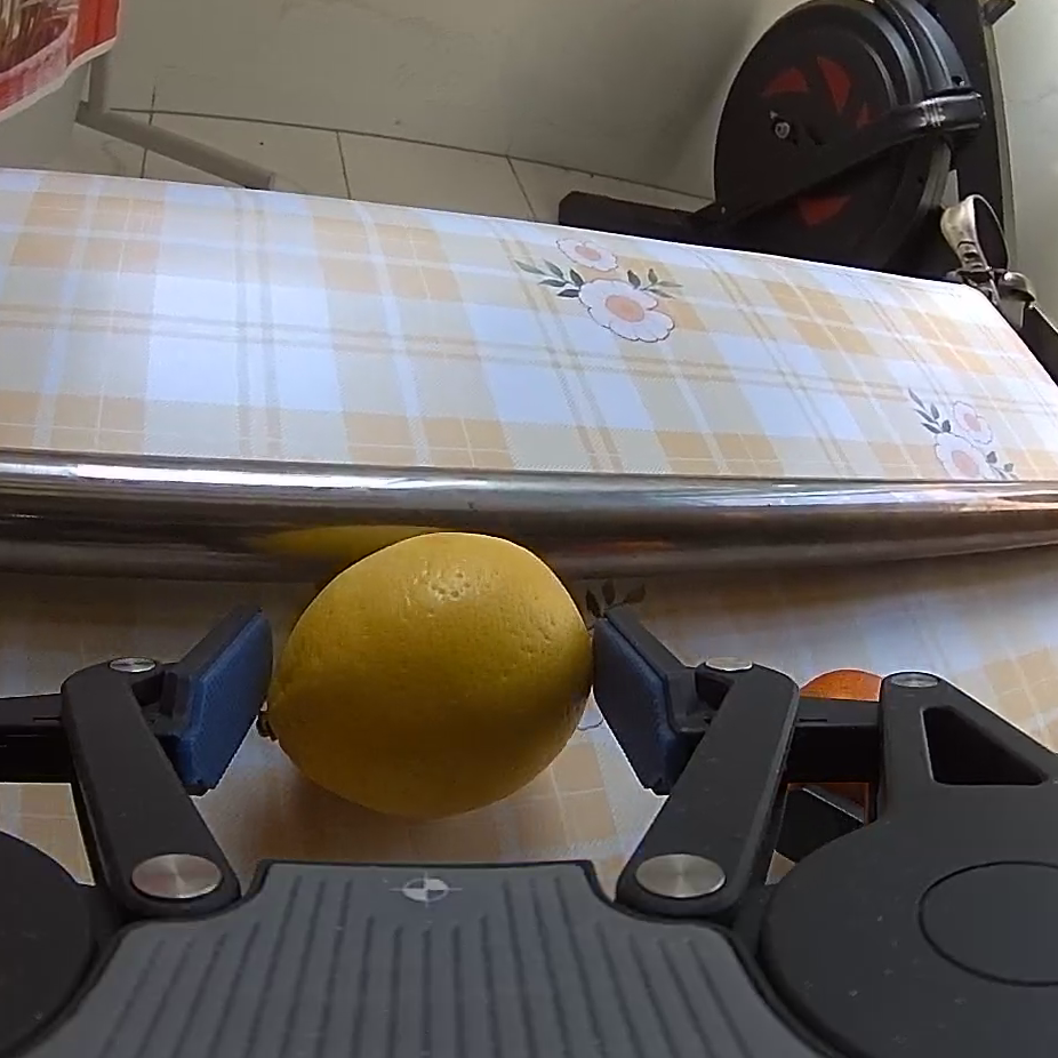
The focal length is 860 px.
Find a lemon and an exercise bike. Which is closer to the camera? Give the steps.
Lemon: at (433, 679), depth ≈ 12.8 cm
Exercise bike: at (858, 137), depth ≈ 96.9 cm
Depths: 12.8 < 96.9
Closer to the camera: lemon
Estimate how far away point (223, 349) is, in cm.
25.1
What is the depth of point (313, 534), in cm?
18.7
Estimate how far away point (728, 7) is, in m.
1.256
